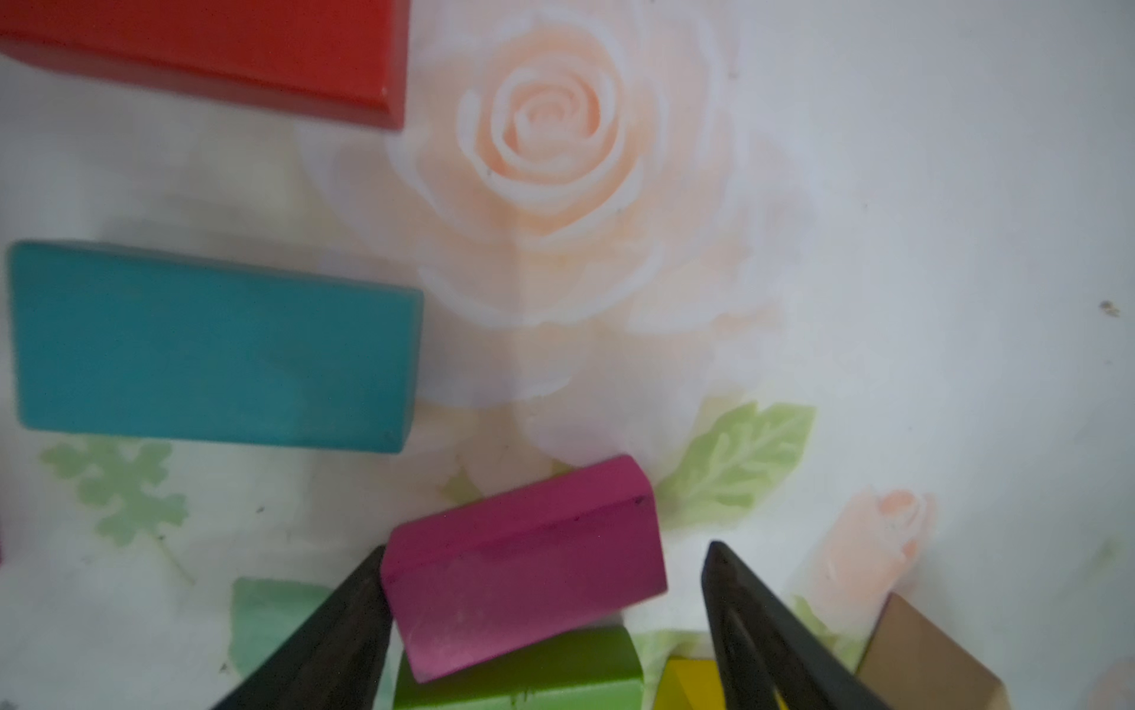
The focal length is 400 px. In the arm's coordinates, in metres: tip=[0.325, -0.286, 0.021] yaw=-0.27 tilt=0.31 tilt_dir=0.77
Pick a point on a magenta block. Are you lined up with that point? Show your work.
Magenta block: at (521, 572)
Going straight down, the gripper lands at: (555, 568)
Gap right in the picture ≈ -0.008 m
Gap up in the picture ≈ 0.004 m
Picture right, in the arm's axes = (cos(yaw), sin(yaw)) = (cos(-0.27), sin(-0.27)) = (0.964, -0.267)
Picture up, in the arm's axes = (-sin(yaw), cos(yaw)) = (0.267, 0.964)
Move = gap right × picture right + gap up × picture up = -0.008 × (0.964, -0.267) + 0.004 × (0.267, 0.964) = (-0.007, 0.006) m
New position = tip + move = (0.325, -0.286) + (-0.007, 0.006) = (0.318, -0.280) m
Length of the move = √((-0.007)² + 0.006²) = 0.009 m
Lined up (within 0.02 m)? 0.009 < 0.02, so yes
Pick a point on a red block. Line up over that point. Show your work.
Red block: at (245, 55)
Going straight down, the gripper lands at: (555, 568)
Gap right in the picture ≈ -0.051 m
Gap up in the picture ≈ 0.098 m
Picture right, in the arm's axes = (cos(yaw), sin(yaw)) = (cos(-0.27), sin(-0.27)) = (0.964, -0.267)
Picture up, in the arm's axes = (-sin(yaw), cos(yaw)) = (0.267, 0.964)
Move = gap right × picture right + gap up × picture up = -0.051 × (0.964, -0.267) + 0.098 × (0.267, 0.964) = (-0.023, 0.108) m
New position = tip + move = (0.325, -0.286) + (-0.023, 0.108) = (0.302, -0.178) m
Length of the move = √((-0.023)² + 0.108²) = 0.110 m
Lined up already (within 0.02 m)? 0.110 ≥ 0.02, so no
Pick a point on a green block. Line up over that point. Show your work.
Green block: at (521, 671)
Going straight down, the gripper lands at: (555, 568)
Gap right in the picture ≈ -0.008 m
Gap up in the picture ≈ -0.026 m
Picture right, in the arm's axes = (cos(yaw), sin(yaw)) = (cos(-0.27), sin(-0.27)) = (0.964, -0.267)
Picture up, in the arm's axes = (-sin(yaw), cos(yaw)) = (0.267, 0.964)
Move = gap right × picture right + gap up × picture up = -0.008 × (0.964, -0.267) + (-0.026) × (0.267, 0.964) = (-0.015, -0.023) m
New position = tip + move = (0.325, -0.286) + (-0.015, -0.023) = (0.310, -0.309) m
Length of the move = √((-0.015)² + (-0.023)²) = 0.027 m
Lined up already (within 0.02 m)? 0.027 ≥ 0.02, so no
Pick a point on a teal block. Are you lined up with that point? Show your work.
Teal block: at (214, 348)
Going straight down, the gripper lands at: (555, 568)
Gap right in the picture ≈ -0.062 m
Gap up in the picture ≈ 0.054 m
Picture right, in the arm's axes = (cos(yaw), sin(yaw)) = (cos(-0.27), sin(-0.27)) = (0.964, -0.267)
Picture up, in the arm's axes = (-sin(yaw), cos(yaw)) = (0.267, 0.964)
Move = gap right × picture right + gap up × picture up = -0.062 × (0.964, -0.267) + 0.054 × (0.267, 0.964) = (-0.045, 0.069) m
New position = tip + move = (0.325, -0.286) + (-0.045, 0.069) = (0.280, -0.217) m
Length of the move = √((-0.045)² + 0.069²) = 0.082 m
Lined up (within 0.02 m)? 0.082 ≥ 0.02, so no
